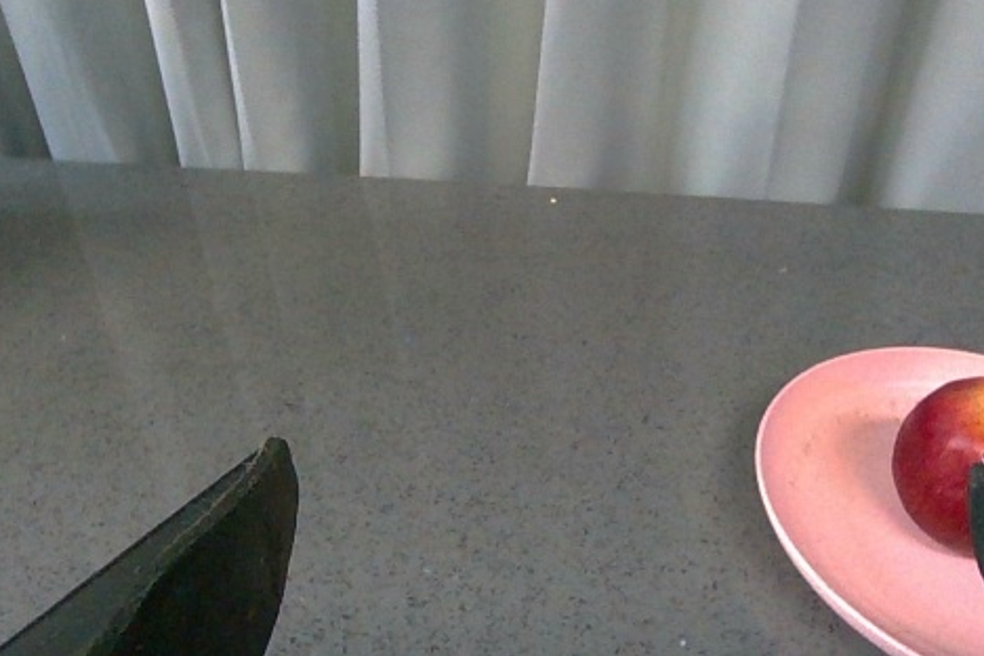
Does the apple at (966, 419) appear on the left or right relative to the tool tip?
That's right.

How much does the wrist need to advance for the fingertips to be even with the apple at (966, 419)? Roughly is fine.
21 centimeters.

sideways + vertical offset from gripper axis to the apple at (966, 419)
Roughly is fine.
The gripper should go 17 centimeters right and 16 centimeters down.

